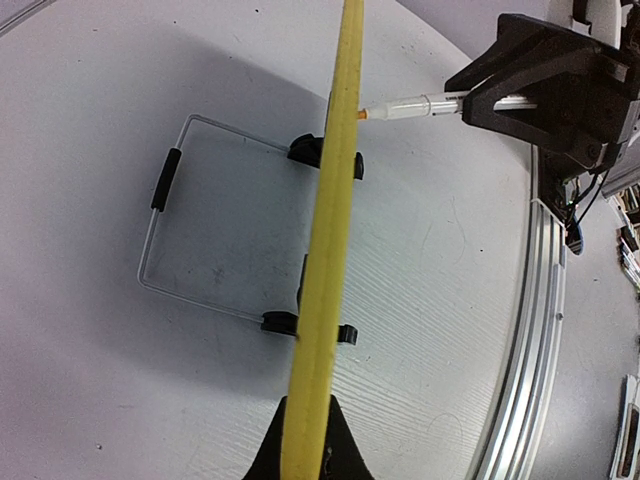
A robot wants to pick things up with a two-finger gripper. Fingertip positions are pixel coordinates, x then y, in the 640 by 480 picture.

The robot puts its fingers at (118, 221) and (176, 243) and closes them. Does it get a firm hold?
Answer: No

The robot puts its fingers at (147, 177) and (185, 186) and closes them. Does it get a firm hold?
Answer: Yes

